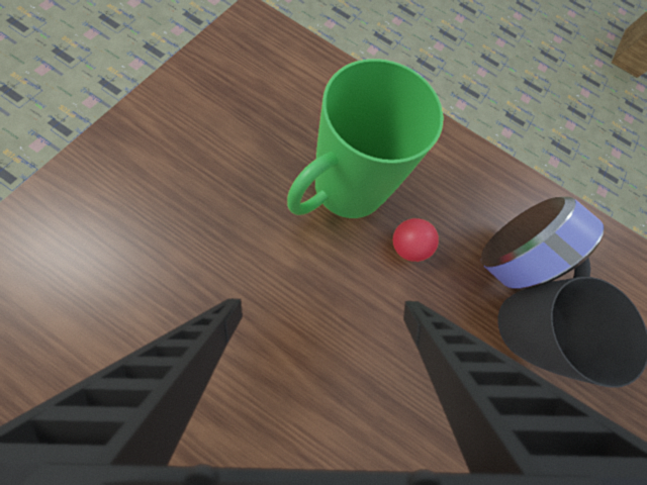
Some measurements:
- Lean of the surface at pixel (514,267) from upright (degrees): 15°
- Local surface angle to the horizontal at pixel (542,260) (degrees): 49°
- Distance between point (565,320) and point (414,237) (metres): 0.174 m
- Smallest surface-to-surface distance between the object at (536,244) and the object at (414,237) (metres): 0.044 m
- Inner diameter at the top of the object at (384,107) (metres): 0.077 m
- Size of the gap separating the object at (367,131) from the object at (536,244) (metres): 0.102 m
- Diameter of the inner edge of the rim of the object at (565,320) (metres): 0.076 m
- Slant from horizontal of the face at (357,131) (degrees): 88°
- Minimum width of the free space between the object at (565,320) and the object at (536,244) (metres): 0.004 m
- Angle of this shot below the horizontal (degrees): 74°
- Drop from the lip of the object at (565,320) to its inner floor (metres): 0.057 m
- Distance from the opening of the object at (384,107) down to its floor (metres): 0.103 m
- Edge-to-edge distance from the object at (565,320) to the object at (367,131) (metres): 0.143 m
